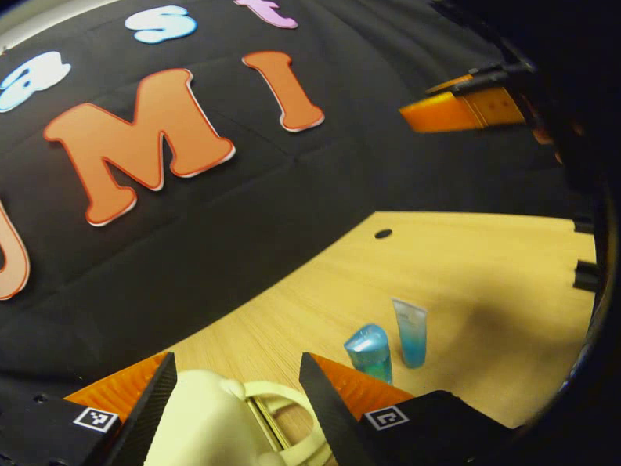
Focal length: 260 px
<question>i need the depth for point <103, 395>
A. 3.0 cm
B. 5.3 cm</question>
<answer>B. 5.3 cm</answer>
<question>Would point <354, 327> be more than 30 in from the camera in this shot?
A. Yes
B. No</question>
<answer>B. No</answer>
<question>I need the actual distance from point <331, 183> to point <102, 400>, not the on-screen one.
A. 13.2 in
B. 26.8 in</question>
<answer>B. 26.8 in</answer>
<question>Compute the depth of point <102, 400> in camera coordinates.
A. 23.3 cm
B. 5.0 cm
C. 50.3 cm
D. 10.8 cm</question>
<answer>B. 5.0 cm</answer>
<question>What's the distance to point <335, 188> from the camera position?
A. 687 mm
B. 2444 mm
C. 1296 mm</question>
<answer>A. 687 mm</answer>
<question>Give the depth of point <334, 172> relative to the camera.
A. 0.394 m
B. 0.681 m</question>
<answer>B. 0.681 m</answer>
